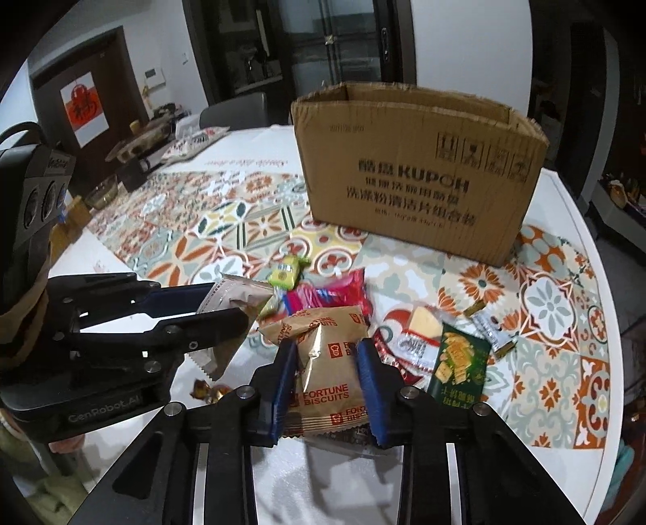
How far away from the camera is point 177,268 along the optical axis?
29.7cm

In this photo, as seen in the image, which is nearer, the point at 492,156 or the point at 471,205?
the point at 492,156

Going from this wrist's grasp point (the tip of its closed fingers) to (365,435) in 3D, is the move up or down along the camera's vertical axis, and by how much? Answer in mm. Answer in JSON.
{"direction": "down", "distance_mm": 69}

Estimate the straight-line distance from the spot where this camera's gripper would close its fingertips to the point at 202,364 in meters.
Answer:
0.080

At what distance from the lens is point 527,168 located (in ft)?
0.440

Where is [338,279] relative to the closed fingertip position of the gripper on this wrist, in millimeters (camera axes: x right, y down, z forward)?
(10, -35, 115)

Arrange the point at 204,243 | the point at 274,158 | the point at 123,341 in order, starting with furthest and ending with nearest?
the point at 274,158
the point at 204,243
the point at 123,341

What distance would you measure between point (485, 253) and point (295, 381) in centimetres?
22.7

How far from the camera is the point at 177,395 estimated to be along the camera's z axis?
0.608 feet

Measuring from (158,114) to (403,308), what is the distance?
96.96 inches

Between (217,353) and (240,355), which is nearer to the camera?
(217,353)

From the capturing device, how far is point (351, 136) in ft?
0.636

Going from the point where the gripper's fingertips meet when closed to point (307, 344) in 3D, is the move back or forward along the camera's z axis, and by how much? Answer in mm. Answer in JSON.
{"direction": "back", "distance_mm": 20}

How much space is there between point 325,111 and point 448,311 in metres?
0.211

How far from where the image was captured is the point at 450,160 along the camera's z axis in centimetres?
16.9

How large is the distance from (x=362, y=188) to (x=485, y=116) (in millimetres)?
197

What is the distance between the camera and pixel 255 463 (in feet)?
0.479

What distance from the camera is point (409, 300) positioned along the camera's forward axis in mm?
221

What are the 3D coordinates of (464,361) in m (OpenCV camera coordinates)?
(0.105, 0.064, 0.163)

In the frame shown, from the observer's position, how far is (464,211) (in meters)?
0.198

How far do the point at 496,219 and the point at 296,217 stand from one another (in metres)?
0.243

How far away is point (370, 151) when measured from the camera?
7.81 inches

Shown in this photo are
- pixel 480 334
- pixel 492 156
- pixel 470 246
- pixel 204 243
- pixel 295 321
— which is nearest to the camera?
pixel 295 321

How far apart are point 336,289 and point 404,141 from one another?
139 millimetres

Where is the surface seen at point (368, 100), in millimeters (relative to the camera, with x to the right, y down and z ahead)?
(57, -242, 274)

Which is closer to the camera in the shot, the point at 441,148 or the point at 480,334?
the point at 441,148

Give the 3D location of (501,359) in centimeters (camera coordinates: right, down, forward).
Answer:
(15.2, 7.0, 16.9)
